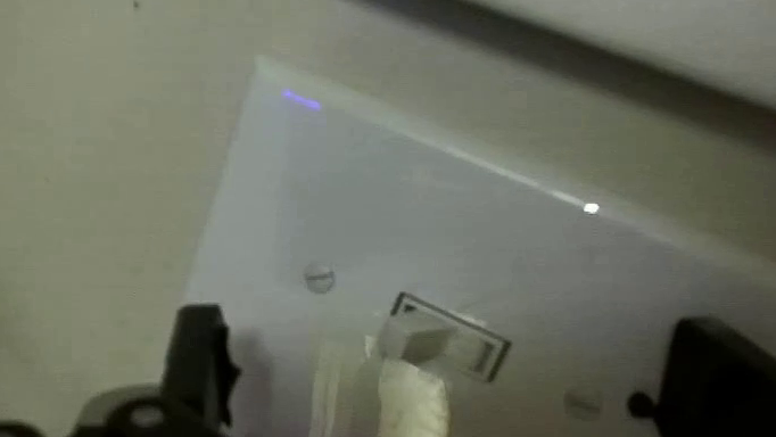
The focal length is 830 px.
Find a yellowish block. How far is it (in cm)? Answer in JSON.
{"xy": [414, 429], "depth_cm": 18.3}
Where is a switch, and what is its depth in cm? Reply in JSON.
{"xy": [422, 339], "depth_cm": 17.8}
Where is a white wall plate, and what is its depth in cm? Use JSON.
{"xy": [541, 277], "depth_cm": 16.6}
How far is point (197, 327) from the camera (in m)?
0.145
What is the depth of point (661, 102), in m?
0.153
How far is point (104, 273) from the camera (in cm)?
20.7
